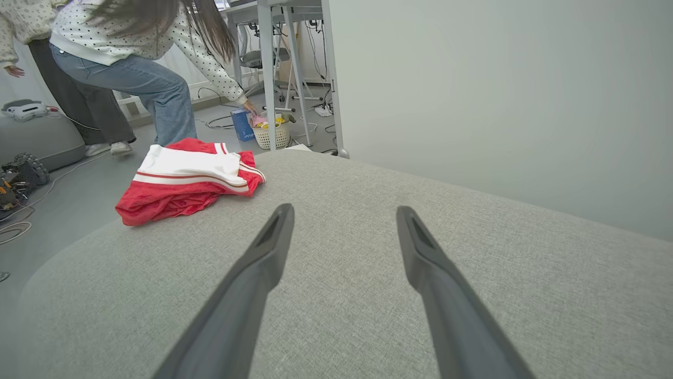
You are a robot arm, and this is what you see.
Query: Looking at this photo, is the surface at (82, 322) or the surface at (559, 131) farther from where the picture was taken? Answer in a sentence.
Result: In terms of distance to the camera, between the surface at (82, 322) and the surface at (559, 131) the larger belongs to the surface at (559, 131).
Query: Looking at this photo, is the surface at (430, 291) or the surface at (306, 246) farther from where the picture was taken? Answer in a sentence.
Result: In terms of distance to the camera, between the surface at (430, 291) and the surface at (306, 246) the larger belongs to the surface at (306, 246).
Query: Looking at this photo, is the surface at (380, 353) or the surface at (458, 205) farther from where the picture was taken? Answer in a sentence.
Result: In terms of distance to the camera, between the surface at (380, 353) and the surface at (458, 205) the larger belongs to the surface at (458, 205).
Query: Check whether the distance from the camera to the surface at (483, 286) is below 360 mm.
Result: yes
